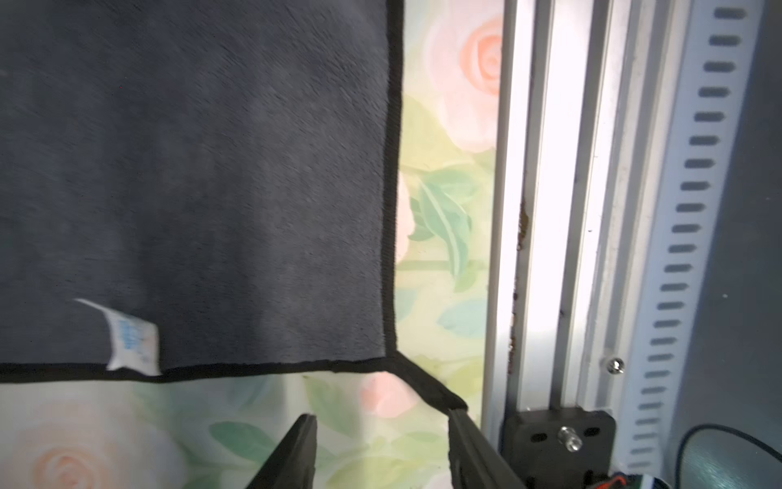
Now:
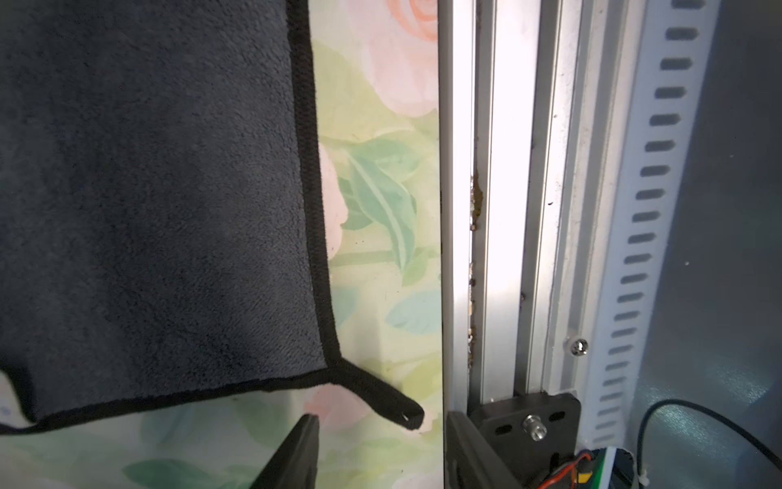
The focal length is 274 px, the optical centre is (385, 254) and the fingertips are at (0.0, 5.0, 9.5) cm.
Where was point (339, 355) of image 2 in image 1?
[395, 348]
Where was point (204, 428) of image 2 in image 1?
[277, 399]
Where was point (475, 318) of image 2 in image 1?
[516, 330]
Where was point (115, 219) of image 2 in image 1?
[242, 219]
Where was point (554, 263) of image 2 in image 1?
[593, 284]
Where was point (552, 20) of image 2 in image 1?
[595, 80]
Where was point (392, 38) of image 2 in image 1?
[463, 93]
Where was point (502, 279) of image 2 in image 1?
[543, 296]
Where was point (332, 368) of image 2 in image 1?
[390, 358]
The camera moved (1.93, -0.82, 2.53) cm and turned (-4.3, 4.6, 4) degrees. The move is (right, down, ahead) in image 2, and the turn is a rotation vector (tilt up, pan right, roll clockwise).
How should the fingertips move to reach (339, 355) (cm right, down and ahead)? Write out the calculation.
Same point in image 1: (395, 348)
Lens distortion: small
Without the rotation = (395, 348) rotated by (4.3, -4.6, -4) degrees = (379, 325)
Parallax in x = 379 - 339 = 40 px
Pixels from centre = 379 - 385 = -6 px
Depth = (focal length × move right - pixels from centre × move ahead) / parallax = (274 × 1.93 - (-6) × 2.53) / 40 = (528.82 - (-15.18)) / 40 = 544 / 40 = 13.6 cm
Right of the camera ≈ -2.3 cm
Down from the camera ≈ 4.7 cm
From the fingertips = (right, down, depth) - fingertips = (-2.3, 4.7, 13.6) - (0.0, 5.0, 9.5) = (-2.3, -0.3, 4.1) cm
Would closing now pinch that exact spot? no
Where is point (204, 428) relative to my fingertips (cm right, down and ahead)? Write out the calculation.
Same point in image 1: (277, 399)
Lens distortion: small
Without the rotation = (277, 399) rotated by (4.3, -4.6, -4) degrees = (265, 386)
Parallax in x = 265 - 204 = 61 px
Pixels from centre = 265 - 385 = -120 px
Depth = (focal length × move right - pixels from centre × move ahead) / parallax = (274 × 1.93 - (-120) × 2.53) / 61 = (528.82 - (-303.6)) / 61 = 832.42 / 61 = 13.6 cm
Right of the camera ≈ -9.0 cm
Down from the camera ≈ 8.1 cm
From the fingertips = (right, down, depth) - fingertips = (-9.0, 8.1, 13.6) - (0.0, 5.0, 9.5) = (-9.0, 3.1, 4.1) cm
Would closing now pinch that exact spot? no
